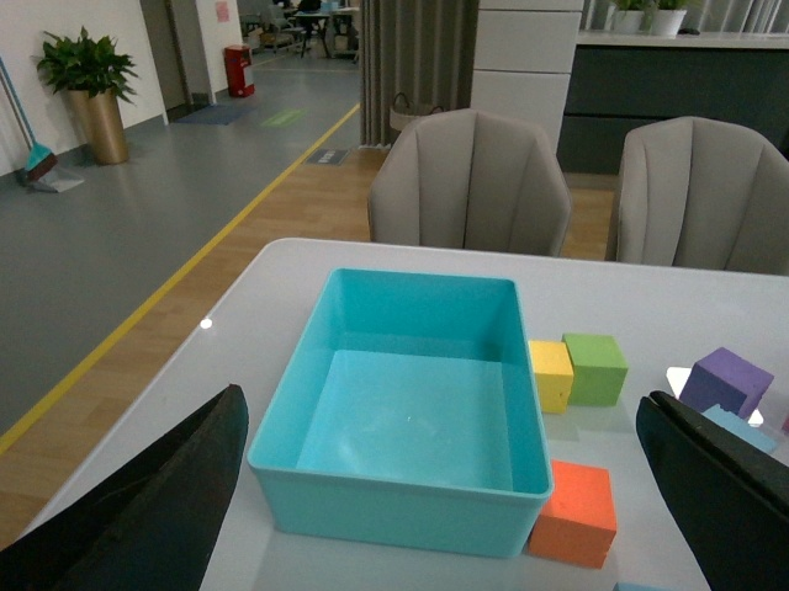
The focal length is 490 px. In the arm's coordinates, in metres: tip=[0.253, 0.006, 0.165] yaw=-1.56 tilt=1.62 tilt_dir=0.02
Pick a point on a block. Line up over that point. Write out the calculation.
Block: at (573, 532)
Going straight down, the gripper lands: below the picture
Gap right in the picture ≈ 0.146 m
Gap up in the picture ≈ 0.189 m
Picture right, in the arm's axes = (cos(yaw), sin(yaw)) = (cos(-1.56), sin(-1.56)) = (0.011, -1.000)
Picture up, in the arm's axes = (-sin(yaw), cos(yaw)) = (1.000, 0.011)
Move = gap right * picture right + gap up * picture up = 0.146 * (0.011, -1.000) + 0.189 * (1.000, 0.011) = (0.191, -0.144) m
Target = tip + move = (0.253, 0.006) + (0.191, -0.144) = (0.444, -0.138) m
Distance to move = sqrt(0.191^2 + (-0.144)^2) = 0.239 m
Already lined up (within 0.02 m)? 0.239 >= 0.02, so no
